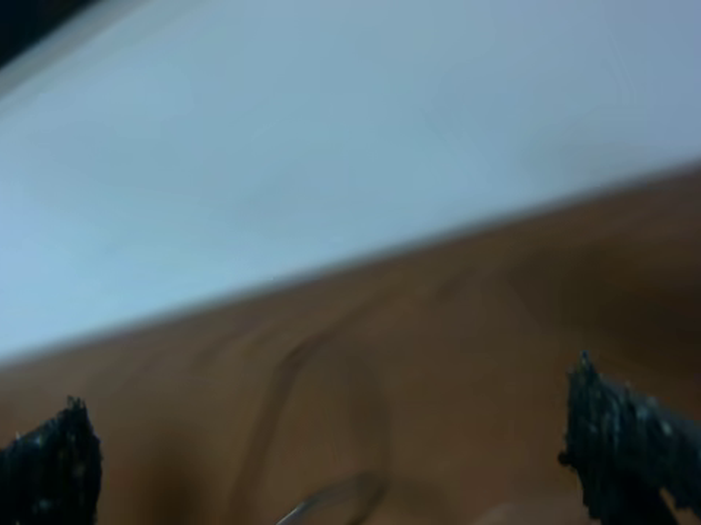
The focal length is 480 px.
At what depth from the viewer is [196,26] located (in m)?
0.402

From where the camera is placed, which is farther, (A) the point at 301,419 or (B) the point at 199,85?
(A) the point at 301,419

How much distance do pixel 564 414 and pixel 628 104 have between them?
0.286 metres

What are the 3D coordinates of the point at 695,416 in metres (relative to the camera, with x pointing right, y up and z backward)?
(0.252, -0.113, -0.363)

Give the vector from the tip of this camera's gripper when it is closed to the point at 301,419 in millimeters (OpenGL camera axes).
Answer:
(-45, -133, -410)

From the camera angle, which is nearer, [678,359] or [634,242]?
[678,359]

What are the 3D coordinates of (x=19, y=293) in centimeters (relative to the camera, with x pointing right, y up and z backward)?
(-52.9, -5.0, -71.7)

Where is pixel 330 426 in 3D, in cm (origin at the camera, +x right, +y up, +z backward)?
(-2.1, -16.8, -48.4)

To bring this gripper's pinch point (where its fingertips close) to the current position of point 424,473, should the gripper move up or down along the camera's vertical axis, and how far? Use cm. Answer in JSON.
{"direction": "down", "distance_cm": 15.0}

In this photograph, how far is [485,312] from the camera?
0.487 meters

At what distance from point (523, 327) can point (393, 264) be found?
0.172m

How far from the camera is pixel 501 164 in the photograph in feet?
1.655

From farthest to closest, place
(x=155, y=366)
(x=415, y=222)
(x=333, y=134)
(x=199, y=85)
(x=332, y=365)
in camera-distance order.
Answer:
1. (x=155, y=366)
2. (x=415, y=222)
3. (x=332, y=365)
4. (x=333, y=134)
5. (x=199, y=85)

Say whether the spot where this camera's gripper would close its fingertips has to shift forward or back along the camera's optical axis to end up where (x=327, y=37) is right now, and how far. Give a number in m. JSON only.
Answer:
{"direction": "forward", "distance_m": 0.312}

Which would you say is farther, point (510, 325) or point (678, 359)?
point (510, 325)

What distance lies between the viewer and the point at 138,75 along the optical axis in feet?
1.431

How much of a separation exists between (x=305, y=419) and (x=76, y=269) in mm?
418

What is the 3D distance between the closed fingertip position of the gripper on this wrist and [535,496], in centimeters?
35.0

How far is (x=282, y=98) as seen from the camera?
1.481 ft

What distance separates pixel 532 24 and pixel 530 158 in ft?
0.454

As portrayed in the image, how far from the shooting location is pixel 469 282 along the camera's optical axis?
517 mm

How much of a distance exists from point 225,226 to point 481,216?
12.14 inches

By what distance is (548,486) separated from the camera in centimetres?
37.5

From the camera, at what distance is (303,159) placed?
505mm

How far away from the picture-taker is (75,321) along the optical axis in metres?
0.770

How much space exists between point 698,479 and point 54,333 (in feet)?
3.070

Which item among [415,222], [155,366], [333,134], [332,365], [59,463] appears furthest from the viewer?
[155,366]
